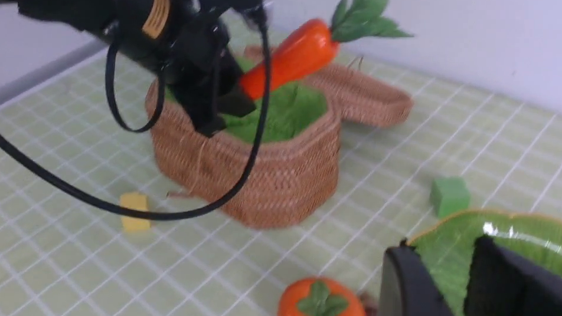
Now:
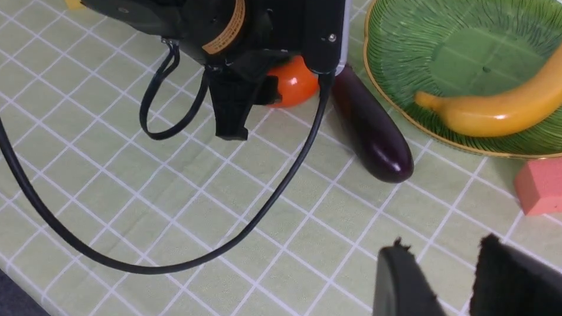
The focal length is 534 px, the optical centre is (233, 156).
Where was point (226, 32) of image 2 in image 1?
moved
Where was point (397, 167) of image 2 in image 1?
out of view
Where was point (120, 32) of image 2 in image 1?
[168, 256]
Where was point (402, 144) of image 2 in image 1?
out of view
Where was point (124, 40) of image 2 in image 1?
[170, 265]
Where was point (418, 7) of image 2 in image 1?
[445, 257]
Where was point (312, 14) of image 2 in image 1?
moved
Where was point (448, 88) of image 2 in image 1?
out of view
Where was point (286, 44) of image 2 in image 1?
moved
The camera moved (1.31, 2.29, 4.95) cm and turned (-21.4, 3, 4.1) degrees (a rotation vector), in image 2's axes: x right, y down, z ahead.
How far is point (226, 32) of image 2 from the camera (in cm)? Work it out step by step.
Same point in image 1: it moved, so can't triangulate
Estimated depth ≈ 34.3 cm
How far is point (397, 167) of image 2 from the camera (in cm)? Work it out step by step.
Same point in image 1: out of view, so can't triangulate
Estimated depth ≈ 46.4 cm
